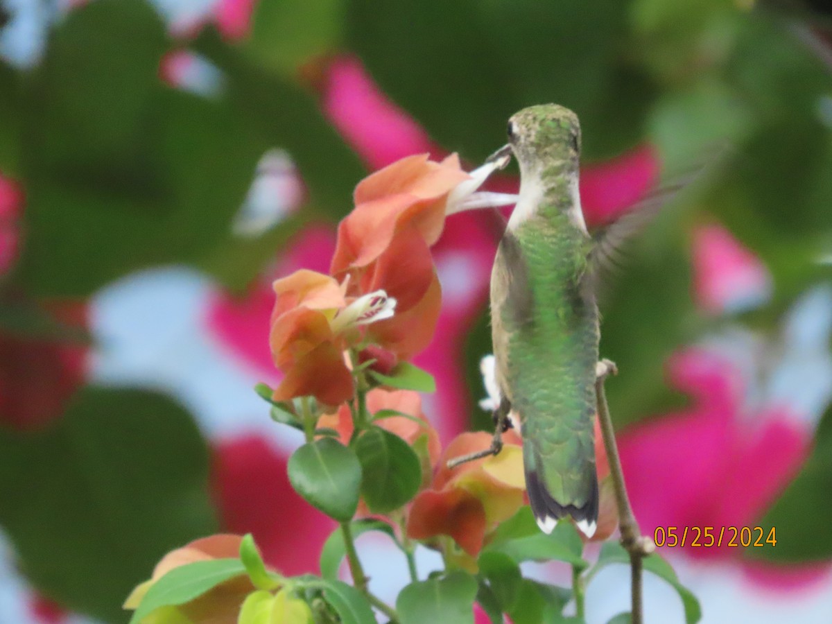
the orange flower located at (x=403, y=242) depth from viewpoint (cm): 27.9
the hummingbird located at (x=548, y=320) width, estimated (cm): 2.0
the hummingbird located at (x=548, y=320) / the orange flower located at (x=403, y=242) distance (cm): 4.8
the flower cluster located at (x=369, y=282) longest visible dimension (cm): 5.2
